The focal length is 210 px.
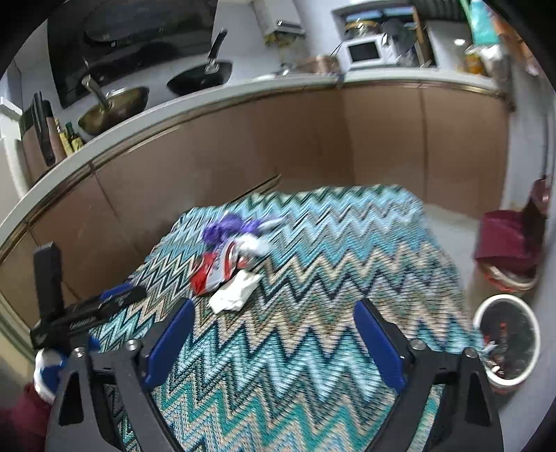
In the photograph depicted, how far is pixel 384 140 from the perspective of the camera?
0.92m

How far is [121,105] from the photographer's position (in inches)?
19.52

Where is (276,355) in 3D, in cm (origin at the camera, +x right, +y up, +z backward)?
(0.2, -12.4, -21.0)

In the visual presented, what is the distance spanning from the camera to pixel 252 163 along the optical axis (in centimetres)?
70.9

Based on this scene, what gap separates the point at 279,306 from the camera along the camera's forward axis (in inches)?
10.43

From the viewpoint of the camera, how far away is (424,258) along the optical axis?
24.6 centimetres

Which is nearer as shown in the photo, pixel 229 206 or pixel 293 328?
pixel 293 328

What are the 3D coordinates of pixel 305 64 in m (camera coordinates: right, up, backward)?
(0.215, 1.244, -1.108)

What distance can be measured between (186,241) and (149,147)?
0.29 meters

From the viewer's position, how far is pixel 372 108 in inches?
33.43

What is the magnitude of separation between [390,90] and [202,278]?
1.09 m

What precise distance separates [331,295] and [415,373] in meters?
0.20

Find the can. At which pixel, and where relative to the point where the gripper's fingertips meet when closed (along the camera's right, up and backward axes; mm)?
[215,271], offset (-88, -8, -177)

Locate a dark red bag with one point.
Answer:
(507,240)

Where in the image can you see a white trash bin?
(510, 341)

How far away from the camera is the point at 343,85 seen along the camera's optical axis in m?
0.87

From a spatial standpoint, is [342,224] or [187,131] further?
[187,131]

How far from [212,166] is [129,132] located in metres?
0.28

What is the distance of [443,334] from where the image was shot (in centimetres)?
15.8

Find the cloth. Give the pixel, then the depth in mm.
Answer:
[313, 261], 314 mm

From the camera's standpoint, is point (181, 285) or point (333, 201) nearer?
point (181, 285)
